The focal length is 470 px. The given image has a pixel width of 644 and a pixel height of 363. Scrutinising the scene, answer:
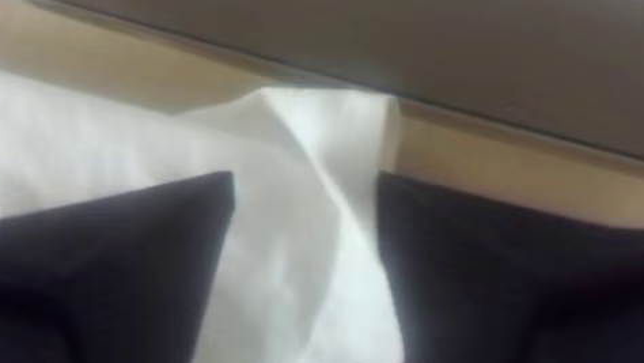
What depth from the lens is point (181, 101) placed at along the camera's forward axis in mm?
159

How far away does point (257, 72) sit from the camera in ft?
0.51

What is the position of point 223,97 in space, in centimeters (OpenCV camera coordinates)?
(-3.4, -2.8, 15.6)

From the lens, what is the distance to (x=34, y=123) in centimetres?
14.1

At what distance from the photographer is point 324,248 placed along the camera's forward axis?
0.428ft

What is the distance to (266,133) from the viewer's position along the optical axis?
0.13m

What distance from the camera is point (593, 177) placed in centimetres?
12.0

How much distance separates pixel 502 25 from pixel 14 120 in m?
0.34

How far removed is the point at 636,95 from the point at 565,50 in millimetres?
90

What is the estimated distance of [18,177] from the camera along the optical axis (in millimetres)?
130

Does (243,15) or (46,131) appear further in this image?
(243,15)

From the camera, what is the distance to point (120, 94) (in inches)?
6.56

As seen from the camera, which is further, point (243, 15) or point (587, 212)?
point (243, 15)

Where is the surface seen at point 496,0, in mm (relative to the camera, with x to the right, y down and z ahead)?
(132, -128, 311)

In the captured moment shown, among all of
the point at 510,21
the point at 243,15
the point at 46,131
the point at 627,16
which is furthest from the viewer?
the point at 243,15

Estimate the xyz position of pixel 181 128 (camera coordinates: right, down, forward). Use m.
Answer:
(-0.040, -0.014, 0.129)

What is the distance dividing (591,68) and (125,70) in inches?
13.86

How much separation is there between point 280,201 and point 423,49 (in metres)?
0.33

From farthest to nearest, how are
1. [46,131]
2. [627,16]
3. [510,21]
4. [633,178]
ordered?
[510,21] → [627,16] → [46,131] → [633,178]

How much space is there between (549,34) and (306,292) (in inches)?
11.89

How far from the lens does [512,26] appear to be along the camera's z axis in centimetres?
33.2

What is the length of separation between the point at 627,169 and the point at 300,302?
0.10 metres

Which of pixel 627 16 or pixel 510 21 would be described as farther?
pixel 510 21
